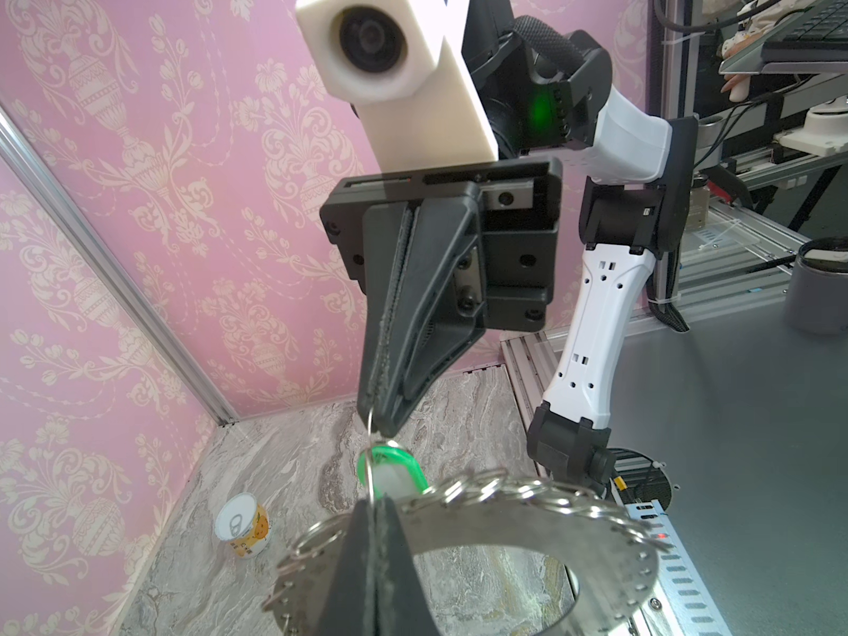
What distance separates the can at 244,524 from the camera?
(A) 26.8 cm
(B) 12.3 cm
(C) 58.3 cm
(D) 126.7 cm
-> C
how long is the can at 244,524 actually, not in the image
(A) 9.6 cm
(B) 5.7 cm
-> A
